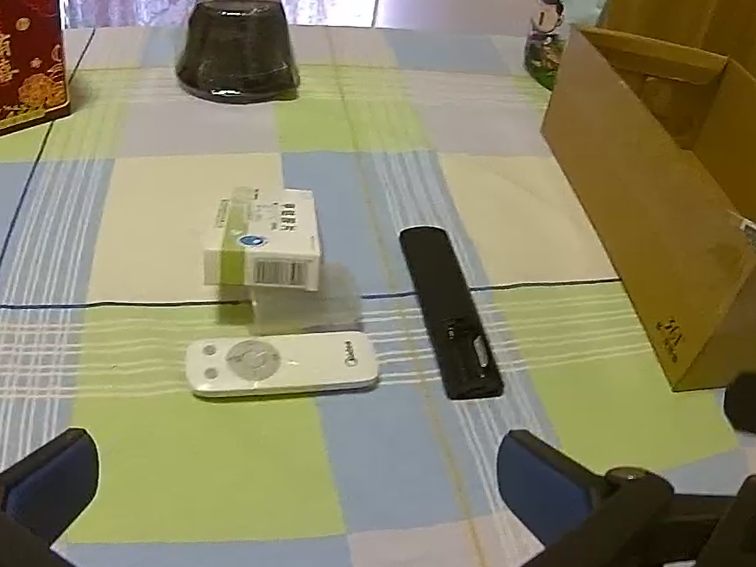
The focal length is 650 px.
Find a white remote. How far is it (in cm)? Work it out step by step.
Location: (297, 362)
Opposite edges: (185, 369), (377, 359)
Size in the image = √((377 − 185)² + (369 − 359)²) = 192 px
Real size ≈ 11.6 cm
Distance = focal length × real size / size in the image = 650 × 11.6 / 192 = 39.3 cm
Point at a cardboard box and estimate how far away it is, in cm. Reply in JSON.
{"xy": [666, 140], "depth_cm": 40.2}
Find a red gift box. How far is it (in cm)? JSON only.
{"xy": [0, 11], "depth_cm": 46.7}
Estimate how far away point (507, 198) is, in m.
0.541
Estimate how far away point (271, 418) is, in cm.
36.8
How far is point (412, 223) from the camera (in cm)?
50.4
